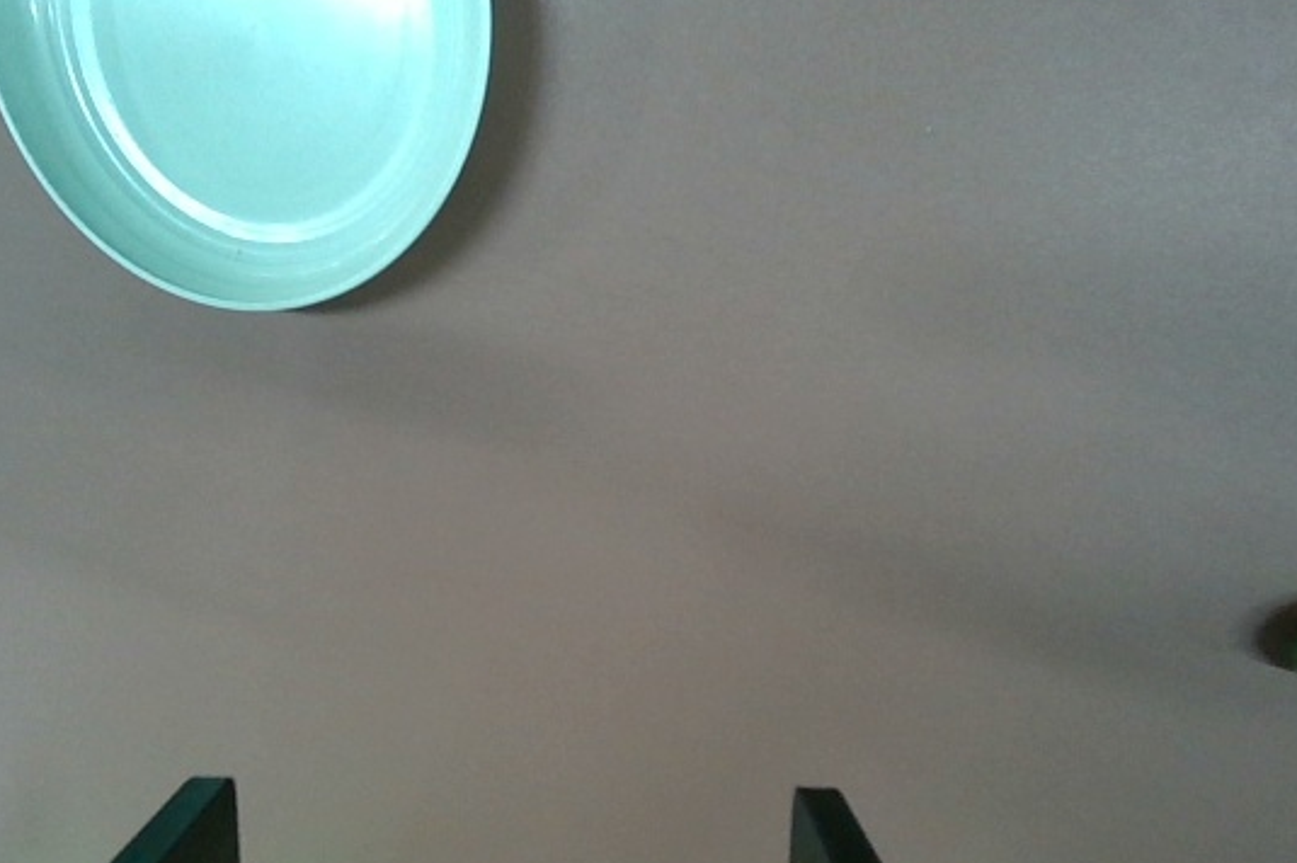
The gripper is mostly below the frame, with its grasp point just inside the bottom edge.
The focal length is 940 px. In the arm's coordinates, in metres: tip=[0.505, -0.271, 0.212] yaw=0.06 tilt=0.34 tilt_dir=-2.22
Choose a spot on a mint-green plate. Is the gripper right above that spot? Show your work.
Mint-green plate: at (236, 73)
Going straight down, the gripper lands at: (672, 458)
Gap right in the image ≈ -0.161 m
Gap up in the image ≈ 0.142 m
Image right, in the arm's axes = (cos(yaw), sin(yaw)) = (cos(0.06), sin(0.06)) = (0.998, 0.060)
Image up, in the arm's axes = (-sin(yaw), cos(yaw)) = (-0.060, 0.998)
Move = gap right × image right + gap up × image up = -0.161 × (0.998, 0.060) + 0.142 × (-0.060, 0.998) = (-0.169, 0.132) m
New position = tip + move = (0.505, -0.271) + (-0.169, 0.132) = (0.336, -0.139) m
Distance to move = √((-0.169)² + 0.132²) = 0.214 m
Lined up (within 0.02 m)? 0.214 ≥ 0.02, so no
